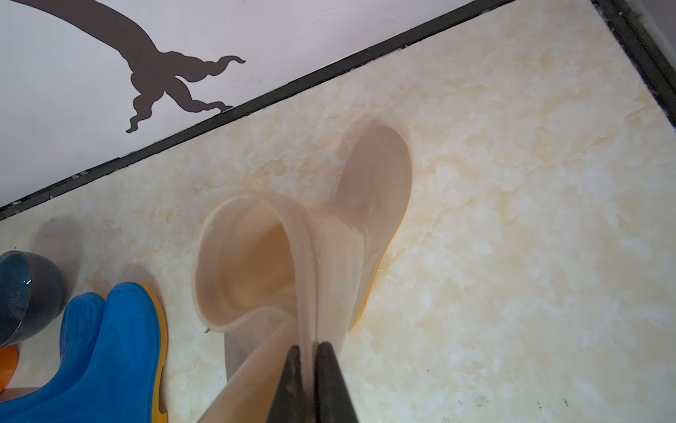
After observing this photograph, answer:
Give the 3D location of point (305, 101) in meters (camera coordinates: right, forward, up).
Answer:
(-0.051, 0.413, 0.157)

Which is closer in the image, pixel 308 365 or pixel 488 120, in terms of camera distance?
pixel 308 365

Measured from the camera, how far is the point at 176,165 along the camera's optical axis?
445 mm

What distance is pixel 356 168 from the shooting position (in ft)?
1.204

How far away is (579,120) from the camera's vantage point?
13.07 inches

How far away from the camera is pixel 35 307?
1.260ft

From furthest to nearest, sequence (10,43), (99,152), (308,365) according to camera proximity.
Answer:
(99,152) > (10,43) > (308,365)

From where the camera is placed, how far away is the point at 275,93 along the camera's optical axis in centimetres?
45.6

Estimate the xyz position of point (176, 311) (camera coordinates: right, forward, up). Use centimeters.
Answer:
(-24.4, 39.2, -14.0)

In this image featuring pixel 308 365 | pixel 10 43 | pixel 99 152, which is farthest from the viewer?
pixel 99 152

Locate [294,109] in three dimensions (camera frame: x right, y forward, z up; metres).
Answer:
(-0.069, 0.415, 0.147)

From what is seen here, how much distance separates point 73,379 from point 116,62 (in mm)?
389

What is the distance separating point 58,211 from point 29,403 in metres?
0.376

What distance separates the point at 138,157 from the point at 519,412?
65.7 centimetres

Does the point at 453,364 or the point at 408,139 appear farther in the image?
the point at 408,139

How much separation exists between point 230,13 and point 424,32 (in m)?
0.277

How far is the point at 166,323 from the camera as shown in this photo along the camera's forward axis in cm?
39.1

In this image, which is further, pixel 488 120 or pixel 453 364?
pixel 488 120

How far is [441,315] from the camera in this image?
321mm

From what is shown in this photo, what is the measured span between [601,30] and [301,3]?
1.181ft

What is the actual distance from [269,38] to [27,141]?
45.4cm

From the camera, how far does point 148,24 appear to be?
321mm

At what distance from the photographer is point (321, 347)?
0.300 feet
